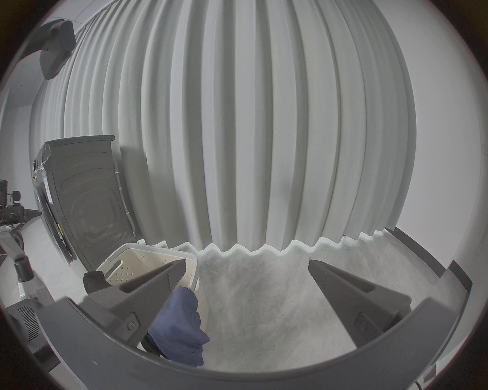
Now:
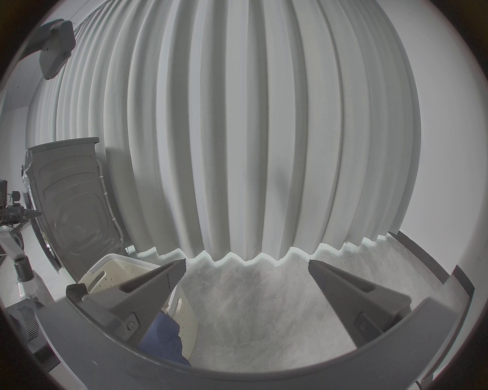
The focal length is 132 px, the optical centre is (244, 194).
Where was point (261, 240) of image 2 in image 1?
[266, 232]
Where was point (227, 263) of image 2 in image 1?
[234, 254]
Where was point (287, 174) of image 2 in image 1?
[289, 172]
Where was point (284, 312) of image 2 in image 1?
[287, 297]
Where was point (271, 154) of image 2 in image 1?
[275, 154]
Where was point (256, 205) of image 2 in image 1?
[261, 200]
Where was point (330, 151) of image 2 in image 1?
[328, 151]
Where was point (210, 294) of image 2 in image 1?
[219, 282]
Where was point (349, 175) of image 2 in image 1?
[346, 173]
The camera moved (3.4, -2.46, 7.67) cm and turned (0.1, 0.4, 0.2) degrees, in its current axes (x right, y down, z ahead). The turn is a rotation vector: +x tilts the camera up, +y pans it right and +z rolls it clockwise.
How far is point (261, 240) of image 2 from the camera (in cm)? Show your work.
In image 1: (266, 232)
Lens distortion: small
Corrected for the turn = (266, 232) rotated by (-0.1, -0.4, -0.2) degrees = (265, 232)
Parallax in y = 232 - 240 = -8 px, too small to triangulate
Estimated depth: about 81.1 cm
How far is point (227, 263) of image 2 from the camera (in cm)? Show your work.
In image 1: (234, 254)
Lens distortion: small
Corrected for the turn = (234, 254) rotated by (-0.1, -0.4, -0.2) degrees = (233, 254)
Parallax in y = 254 - 263 = -9 px, too small to triangulate
Estimated depth: about 80.2 cm
